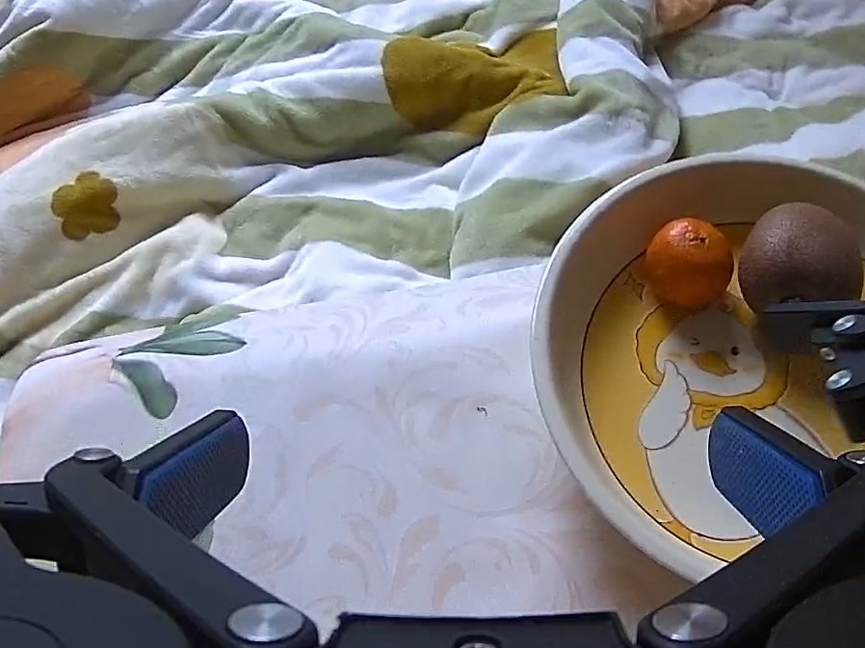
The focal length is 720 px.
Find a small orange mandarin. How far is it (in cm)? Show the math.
Position in the image: (688, 262)
Opposite edges: (676, 308), (698, 219)
Span in the image = sqrt((698 - 676)^2 + (308 - 219)^2) = 92 px
Real span: about 3.6 cm
Depth = focal length * real span / span in the image = 720 * 3.6 / 92 = 28.2 cm
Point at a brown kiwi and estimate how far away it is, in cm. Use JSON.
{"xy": [802, 254], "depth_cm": 24.9}
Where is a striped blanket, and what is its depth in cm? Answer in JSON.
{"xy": [283, 100], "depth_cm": 62.7}
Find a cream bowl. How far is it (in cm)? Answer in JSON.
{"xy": [560, 274], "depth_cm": 26.0}
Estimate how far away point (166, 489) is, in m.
0.107
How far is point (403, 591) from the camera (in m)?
0.219
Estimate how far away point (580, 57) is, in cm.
61.9
